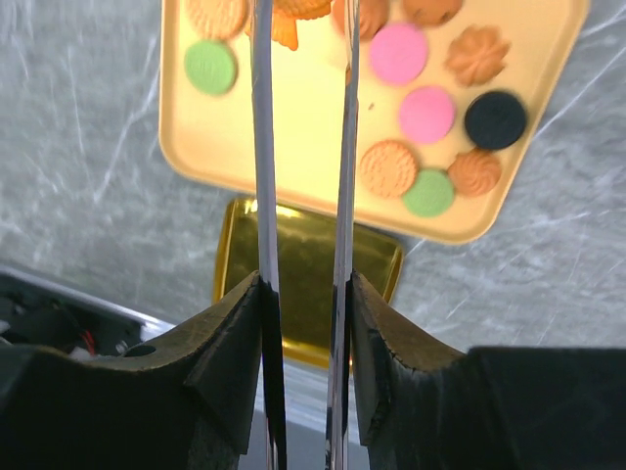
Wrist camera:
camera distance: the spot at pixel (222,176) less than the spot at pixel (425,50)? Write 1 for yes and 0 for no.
0
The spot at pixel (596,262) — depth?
0.344 m.
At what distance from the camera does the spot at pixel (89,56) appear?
0.340 m.
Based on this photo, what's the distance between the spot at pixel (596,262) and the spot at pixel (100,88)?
0.480 m.
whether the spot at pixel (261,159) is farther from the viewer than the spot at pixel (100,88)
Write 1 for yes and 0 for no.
0
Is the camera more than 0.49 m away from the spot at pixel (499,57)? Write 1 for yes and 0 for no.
0
